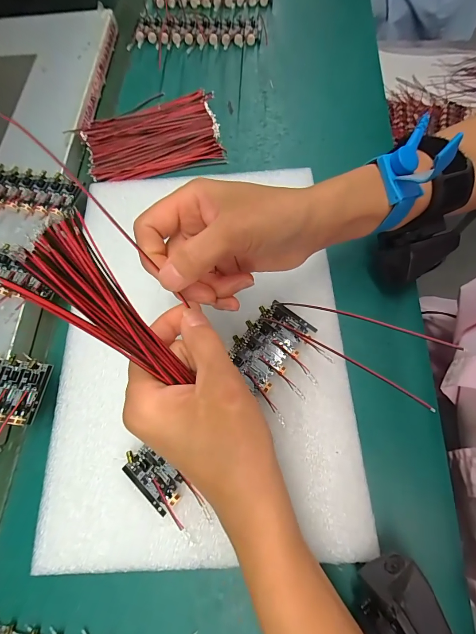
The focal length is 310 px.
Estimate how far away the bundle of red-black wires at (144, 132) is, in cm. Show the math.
Edges: (90, 155), (218, 124)
Actual size ≈ 14.0 cm
Size in the image = √((218 - 90)² + (155 - 124)²) = 132 px
Distance = focal length · actual size / size in the image = 310 · 14.0 / 132 = 32.9 cm
